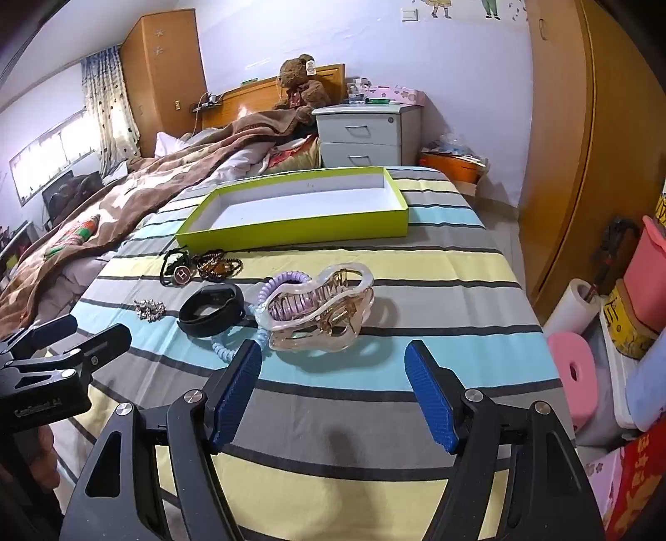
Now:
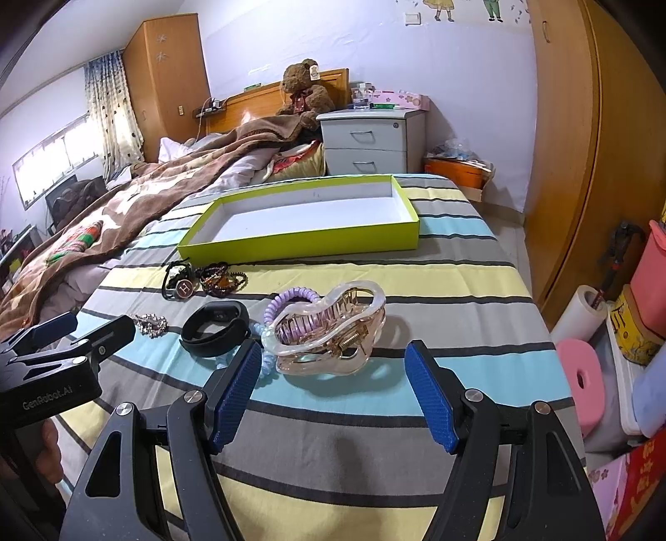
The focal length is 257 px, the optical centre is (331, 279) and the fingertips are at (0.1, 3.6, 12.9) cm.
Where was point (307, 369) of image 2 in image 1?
[299, 345]
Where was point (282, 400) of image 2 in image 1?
[274, 376]
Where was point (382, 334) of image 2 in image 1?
[371, 314]
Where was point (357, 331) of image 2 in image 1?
[346, 308]
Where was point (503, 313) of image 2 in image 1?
[490, 297]
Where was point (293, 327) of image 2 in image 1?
[285, 307]
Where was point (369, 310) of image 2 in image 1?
[357, 288]
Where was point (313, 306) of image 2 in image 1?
[304, 285]
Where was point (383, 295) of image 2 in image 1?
[372, 276]
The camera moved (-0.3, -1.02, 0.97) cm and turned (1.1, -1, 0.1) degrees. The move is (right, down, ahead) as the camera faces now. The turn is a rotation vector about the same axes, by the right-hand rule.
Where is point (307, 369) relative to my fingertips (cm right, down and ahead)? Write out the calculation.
Same point in image 1: (299, 345)
Lens distortion: too large to triangulate
Depth by eye ~ 15.5 cm
Right of the camera ~ -1.5 cm
Down from the camera ~ 5.7 cm
Offset = (right, down, depth) - fingertips = (-1.5, 5.7, 15.5) - (0.1, 3.6, 12.9) = (-1.6, 2.1, 2.6) cm
Between the fingers? no
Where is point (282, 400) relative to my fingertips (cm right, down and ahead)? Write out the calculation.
Same point in image 1: (274, 376)
Lens distortion: too large to triangulate
Depth by eye ~ 15.4 cm
Right of the camera ~ -3.3 cm
Down from the camera ~ 8.0 cm
Offset = (right, down, depth) - fingertips = (-3.3, 8.0, 15.4) - (0.1, 3.6, 12.9) = (-3.4, 4.4, 2.5) cm
Between the fingers? no
